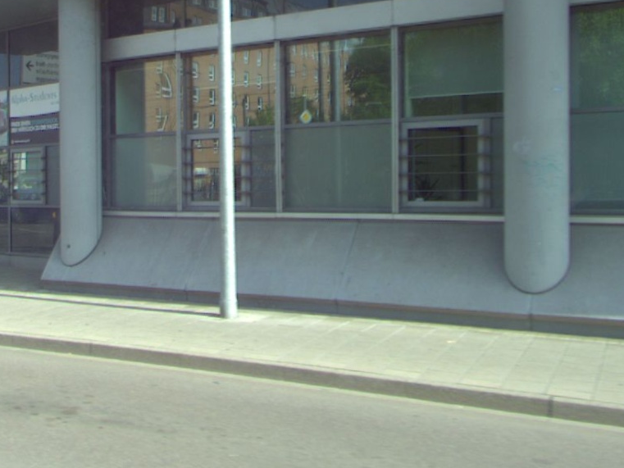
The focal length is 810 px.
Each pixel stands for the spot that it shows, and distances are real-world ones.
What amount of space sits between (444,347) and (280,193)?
348 centimetres

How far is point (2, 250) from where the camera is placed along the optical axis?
1413 centimetres

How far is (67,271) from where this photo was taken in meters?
11.0

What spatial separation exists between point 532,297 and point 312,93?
6725 millimetres

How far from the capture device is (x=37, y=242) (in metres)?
13.7

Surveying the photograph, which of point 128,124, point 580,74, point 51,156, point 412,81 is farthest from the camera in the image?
point 51,156

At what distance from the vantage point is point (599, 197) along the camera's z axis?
937cm

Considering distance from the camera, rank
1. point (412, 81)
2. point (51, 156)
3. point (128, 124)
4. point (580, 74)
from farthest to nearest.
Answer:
point (51, 156) → point (128, 124) → point (412, 81) → point (580, 74)

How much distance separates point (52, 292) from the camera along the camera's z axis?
1094cm

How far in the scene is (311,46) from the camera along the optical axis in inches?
418

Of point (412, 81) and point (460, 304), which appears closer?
point (460, 304)

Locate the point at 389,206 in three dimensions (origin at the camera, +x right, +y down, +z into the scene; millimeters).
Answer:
(885, -327, 10143)

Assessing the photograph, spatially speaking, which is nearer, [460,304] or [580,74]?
[460,304]

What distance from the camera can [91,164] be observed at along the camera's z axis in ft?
36.3

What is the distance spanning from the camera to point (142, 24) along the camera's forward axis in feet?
37.5

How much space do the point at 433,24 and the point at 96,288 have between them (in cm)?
539

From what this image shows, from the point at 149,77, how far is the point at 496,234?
6.29 metres

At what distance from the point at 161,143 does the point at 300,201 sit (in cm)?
229

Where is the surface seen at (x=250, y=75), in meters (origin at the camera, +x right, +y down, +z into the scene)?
(-0.85, -2.09, 11.04)

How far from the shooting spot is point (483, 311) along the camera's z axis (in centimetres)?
883

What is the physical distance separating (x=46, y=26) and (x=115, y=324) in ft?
22.6

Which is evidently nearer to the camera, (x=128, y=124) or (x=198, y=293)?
(x=198, y=293)

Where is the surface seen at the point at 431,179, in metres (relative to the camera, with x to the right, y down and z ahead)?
(1.95, -0.90, 14.52)
